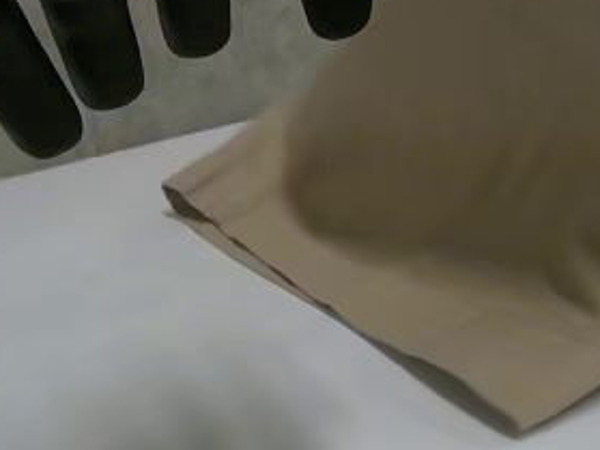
Prompt: What distance separates pixel column 368, row 240 from the camera?
(A) 298 millimeters
(B) 659 millimeters
(C) 443 millimeters
(D) 200 millimeters
Response: (C) 443 millimeters

Prompt: How far does the camera sit from pixel column 26, row 169?
(A) 627 millimeters
(B) 368 millimeters
Response: (A) 627 millimeters

Prompt: Would you say pixel column 147, row 134 is behind pixel column 319, row 268, depth-wise, from the camera's view?
(A) Yes
(B) No
Response: (A) Yes

Prompt: What's the z-distance of pixel column 175, row 104 from the camera?
(A) 1123 millimeters
(B) 656 millimeters
Response: (B) 656 millimeters

Prompt: Need depth of pixel column 280, row 74 from the camera.
(A) 386 millimeters
(B) 681 millimeters
Response: (B) 681 millimeters

Prompt: What's the as-the-crow-flies distance from pixel column 319, row 268 to pixel column 1, row 164?
(A) 155 millimeters
(B) 81 millimeters
(C) 298 millimeters
Response: (C) 298 millimeters

